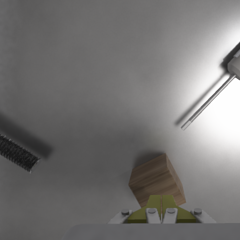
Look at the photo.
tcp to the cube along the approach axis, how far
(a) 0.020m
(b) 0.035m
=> (b) 0.035m
